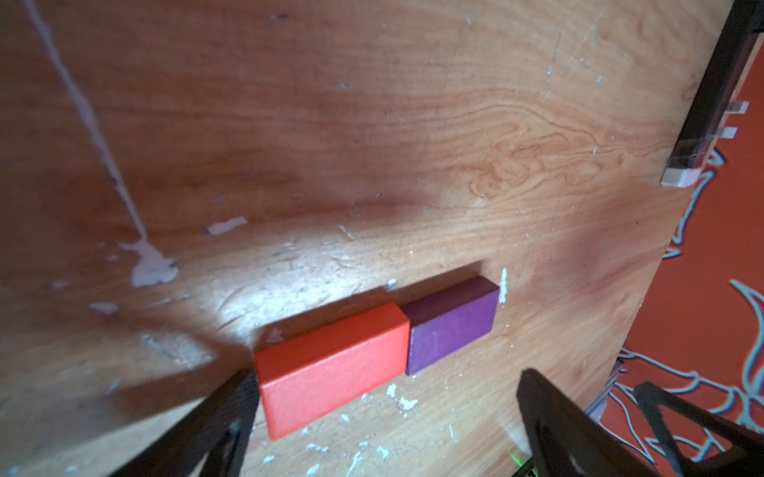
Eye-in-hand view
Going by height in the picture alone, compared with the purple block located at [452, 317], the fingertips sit lower.
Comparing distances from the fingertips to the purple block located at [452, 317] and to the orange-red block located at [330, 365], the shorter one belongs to the orange-red block.
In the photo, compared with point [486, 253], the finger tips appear lower.
